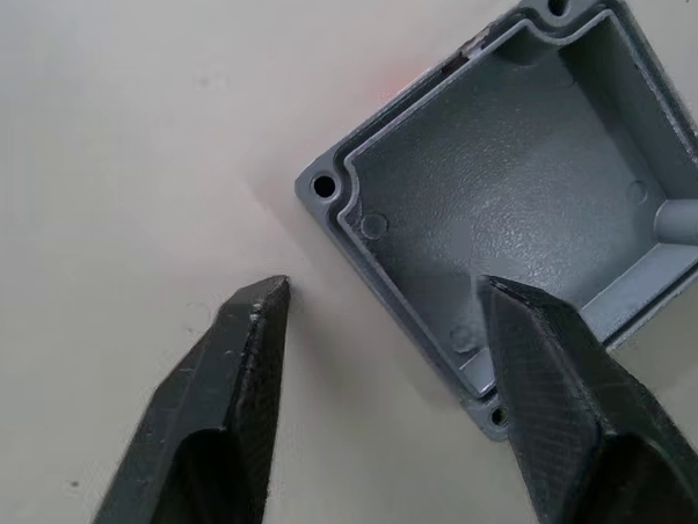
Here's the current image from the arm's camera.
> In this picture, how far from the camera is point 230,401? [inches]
2.4 in
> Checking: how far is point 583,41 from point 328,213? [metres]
0.070 m
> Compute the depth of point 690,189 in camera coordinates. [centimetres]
10.8 cm
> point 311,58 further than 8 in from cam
No
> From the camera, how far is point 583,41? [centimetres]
10.2 cm
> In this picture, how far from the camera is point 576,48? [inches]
4.1 in
